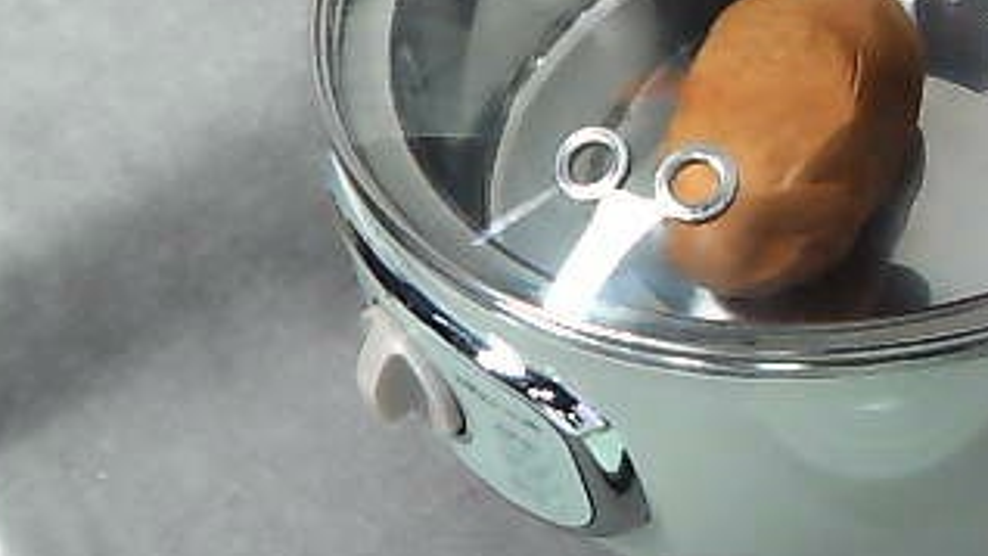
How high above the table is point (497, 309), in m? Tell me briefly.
It's 0.131 m up.
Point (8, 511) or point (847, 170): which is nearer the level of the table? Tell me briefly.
It's point (8, 511).
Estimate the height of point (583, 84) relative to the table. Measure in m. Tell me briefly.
Its height is 0.045 m.
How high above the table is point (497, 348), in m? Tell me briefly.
Its height is 0.119 m.
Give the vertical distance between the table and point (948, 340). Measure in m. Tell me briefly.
It's 0.136 m up.
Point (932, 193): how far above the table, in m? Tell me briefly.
It's 0.035 m up.
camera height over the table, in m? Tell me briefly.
The camera is at 0.375 m.
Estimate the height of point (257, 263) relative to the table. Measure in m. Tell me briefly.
Its height is 0.000 m.
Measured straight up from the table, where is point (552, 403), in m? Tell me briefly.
It's 0.110 m up.
